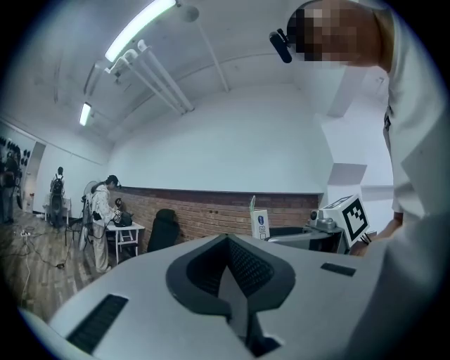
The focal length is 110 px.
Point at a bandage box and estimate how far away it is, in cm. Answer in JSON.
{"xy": [258, 216], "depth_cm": 15.7}
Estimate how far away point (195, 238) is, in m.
1.192
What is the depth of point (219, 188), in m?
1.100
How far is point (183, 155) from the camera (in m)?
1.406
